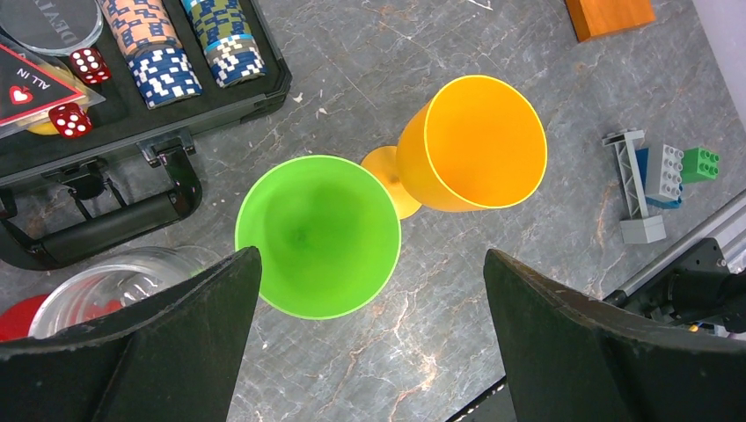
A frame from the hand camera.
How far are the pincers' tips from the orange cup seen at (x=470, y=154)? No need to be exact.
approximately 7 inches
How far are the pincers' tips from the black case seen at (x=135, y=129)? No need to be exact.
approximately 9 inches
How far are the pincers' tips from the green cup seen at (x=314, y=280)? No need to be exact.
approximately 4 inches
